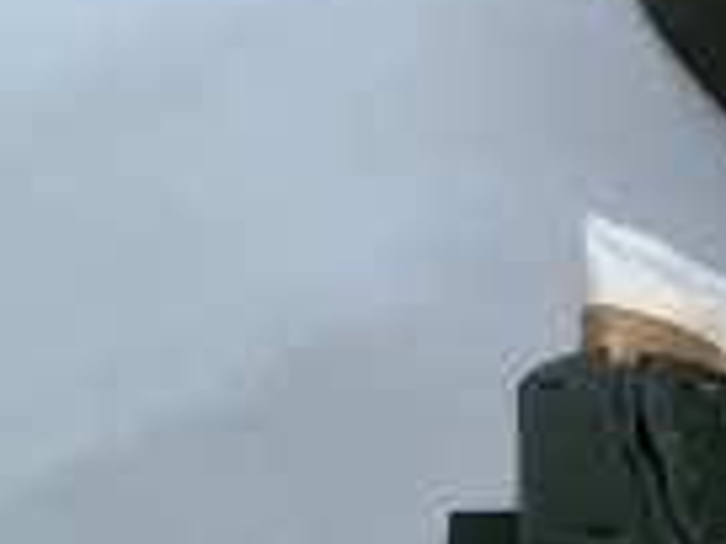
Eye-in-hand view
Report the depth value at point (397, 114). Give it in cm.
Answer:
About 17.2 centimeters
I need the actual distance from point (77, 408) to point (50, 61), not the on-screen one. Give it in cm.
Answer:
About 5.4 centimeters
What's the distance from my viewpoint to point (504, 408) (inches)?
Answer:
About 6.0 inches
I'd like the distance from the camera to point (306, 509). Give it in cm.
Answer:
About 14.6 centimeters
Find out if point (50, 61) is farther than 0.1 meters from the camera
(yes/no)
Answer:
Yes
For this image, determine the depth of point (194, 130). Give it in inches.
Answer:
About 6.7 inches
